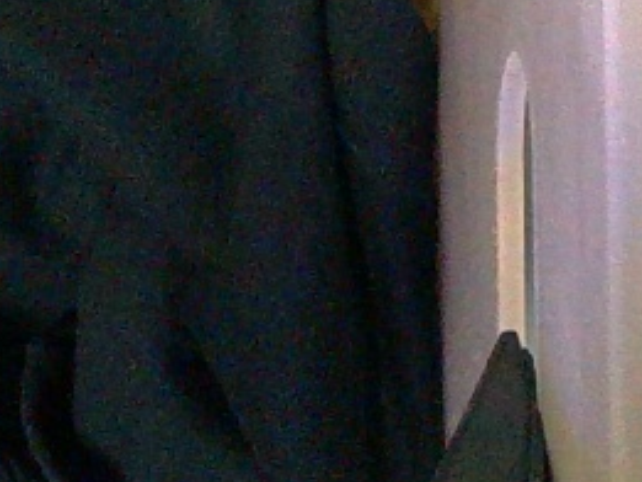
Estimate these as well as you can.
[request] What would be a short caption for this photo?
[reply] Dark cloth beside a pale surface with a narrow slot
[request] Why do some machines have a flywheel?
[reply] A flywheel stores rotational energy and helps keep the machine's speed steady.
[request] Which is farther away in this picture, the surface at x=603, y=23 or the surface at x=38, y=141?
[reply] the surface at x=38, y=141
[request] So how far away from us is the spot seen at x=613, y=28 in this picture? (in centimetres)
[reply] 6.4 cm
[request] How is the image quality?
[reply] Dim, grainy and somewhat blurry
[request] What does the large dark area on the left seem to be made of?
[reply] Soft, folded fabric
